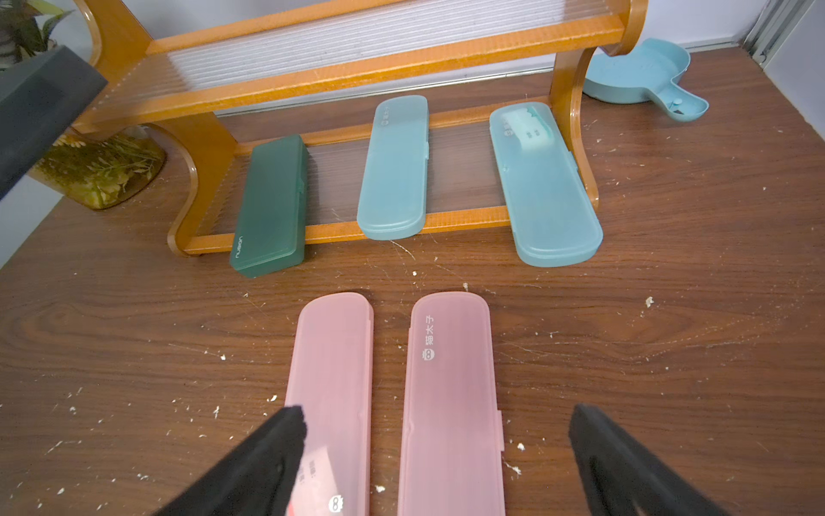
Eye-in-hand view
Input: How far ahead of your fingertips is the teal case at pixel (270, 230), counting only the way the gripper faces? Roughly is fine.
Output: 24cm
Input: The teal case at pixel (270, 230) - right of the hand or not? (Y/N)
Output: N
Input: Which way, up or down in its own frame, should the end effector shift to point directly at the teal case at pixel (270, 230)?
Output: down
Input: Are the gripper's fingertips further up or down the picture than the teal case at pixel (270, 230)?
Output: down
